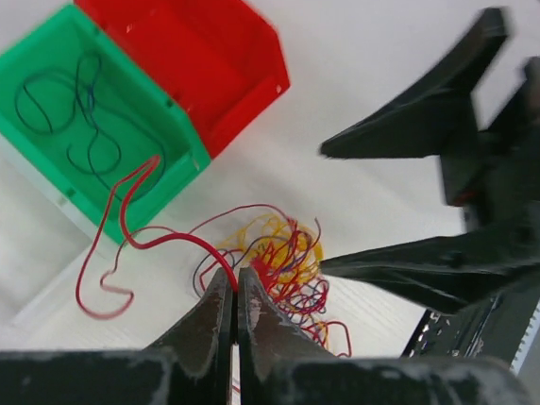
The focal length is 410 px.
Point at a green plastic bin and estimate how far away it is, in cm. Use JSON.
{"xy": [72, 102], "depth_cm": 40.8}
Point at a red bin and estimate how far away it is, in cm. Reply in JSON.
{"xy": [197, 38], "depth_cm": 44.6}
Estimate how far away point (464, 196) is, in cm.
23.8
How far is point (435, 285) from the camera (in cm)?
21.6
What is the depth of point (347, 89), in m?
0.476
